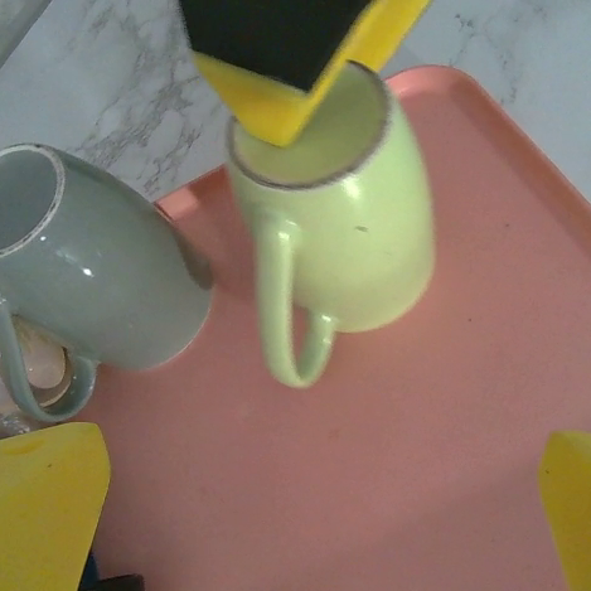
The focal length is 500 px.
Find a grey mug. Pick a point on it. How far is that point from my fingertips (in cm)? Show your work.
Where the fingertips would meet: pixel (323, 454), depth: about 9.5 cm
Grey mug: pixel (63, 251), depth: about 18.1 cm
Ahead = object depth - fingertip depth = 18.1 - 9.5 = 8.6 cm
Right of the fingertips: about -9.5 cm
Down from the fingertips: about -4.8 cm
Straight-line distance = sqrt(ahead^2 + right^2 + down^2) = sqrt(8.6^2 + (-9.5)^2 + (-4.8)^2) = 13.7 cm
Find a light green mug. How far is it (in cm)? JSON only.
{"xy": [335, 204], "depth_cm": 16.2}
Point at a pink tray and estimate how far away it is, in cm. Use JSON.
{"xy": [379, 484], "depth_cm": 21.3}
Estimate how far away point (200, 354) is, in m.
0.256
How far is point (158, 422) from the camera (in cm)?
24.6
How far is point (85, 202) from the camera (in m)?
0.185
